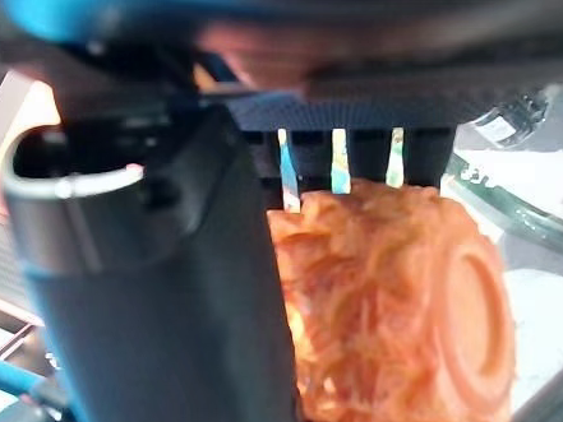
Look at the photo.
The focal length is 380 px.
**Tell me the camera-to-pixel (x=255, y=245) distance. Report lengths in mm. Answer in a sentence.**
From the viewpoint of this photo, pixel (x=255, y=245) is 63 mm away.

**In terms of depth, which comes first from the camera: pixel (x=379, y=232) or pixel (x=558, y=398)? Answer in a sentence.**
Of pixel (x=558, y=398) and pixel (x=379, y=232), the one nearer the lens is pixel (x=379, y=232).

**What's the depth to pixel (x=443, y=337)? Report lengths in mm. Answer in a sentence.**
The distance from the camera to pixel (x=443, y=337) is 92 mm.

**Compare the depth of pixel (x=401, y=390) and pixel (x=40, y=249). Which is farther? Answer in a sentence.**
Ranking pixel (x=401, y=390) and pixel (x=40, y=249) by depth, the farther comes out as pixel (x=401, y=390).

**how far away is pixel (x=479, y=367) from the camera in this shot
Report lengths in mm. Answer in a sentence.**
Seen from the camera, pixel (x=479, y=367) lies at a depth of 95 mm.

